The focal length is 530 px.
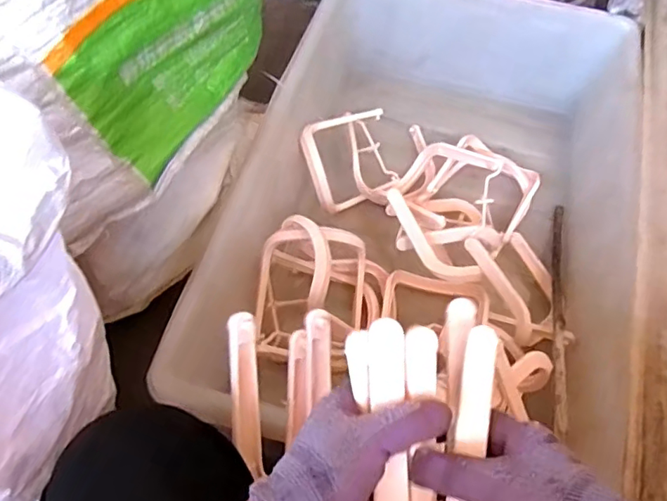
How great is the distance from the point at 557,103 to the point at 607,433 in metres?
0.77

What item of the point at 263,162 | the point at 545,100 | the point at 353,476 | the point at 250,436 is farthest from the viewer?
the point at 545,100

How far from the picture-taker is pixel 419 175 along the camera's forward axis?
1.01 metres

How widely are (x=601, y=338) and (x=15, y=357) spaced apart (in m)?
0.69

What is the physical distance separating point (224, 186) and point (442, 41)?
594 mm

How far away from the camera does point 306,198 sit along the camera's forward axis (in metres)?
1.01

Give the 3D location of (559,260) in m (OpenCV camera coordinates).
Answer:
(0.401, 0.018, 0.915)

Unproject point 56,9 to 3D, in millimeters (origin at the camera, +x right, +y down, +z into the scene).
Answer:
(-256, -224, 511)

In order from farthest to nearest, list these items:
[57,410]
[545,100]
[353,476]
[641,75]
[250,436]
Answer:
[545,100] > [641,75] > [250,436] > [57,410] > [353,476]

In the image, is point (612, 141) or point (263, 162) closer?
point (263, 162)

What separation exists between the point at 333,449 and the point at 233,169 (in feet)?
2.13

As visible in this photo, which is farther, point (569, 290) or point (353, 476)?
point (569, 290)

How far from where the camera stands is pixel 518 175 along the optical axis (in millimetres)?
979

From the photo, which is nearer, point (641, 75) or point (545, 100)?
point (641, 75)

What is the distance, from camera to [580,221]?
91.9 cm

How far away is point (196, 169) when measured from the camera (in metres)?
0.81

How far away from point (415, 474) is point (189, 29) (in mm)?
552

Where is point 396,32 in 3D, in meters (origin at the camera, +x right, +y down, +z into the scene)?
(0.132, -0.458, 1.105)

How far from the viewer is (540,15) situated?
1050 millimetres

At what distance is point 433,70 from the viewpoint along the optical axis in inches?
46.23

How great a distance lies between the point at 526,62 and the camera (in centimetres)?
111.9

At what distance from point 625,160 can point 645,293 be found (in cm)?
28.1

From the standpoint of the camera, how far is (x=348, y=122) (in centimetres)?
98.6
